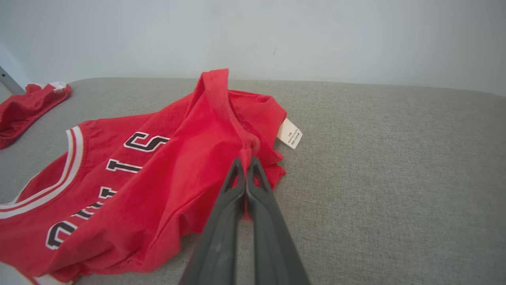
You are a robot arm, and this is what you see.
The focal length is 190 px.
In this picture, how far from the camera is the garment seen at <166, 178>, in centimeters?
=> 17.1 cm.
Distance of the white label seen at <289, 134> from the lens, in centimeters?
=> 22.6 cm.
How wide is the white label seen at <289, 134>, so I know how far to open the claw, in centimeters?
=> 3.0 cm.
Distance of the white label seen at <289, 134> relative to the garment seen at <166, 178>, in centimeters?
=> 13.9 cm.
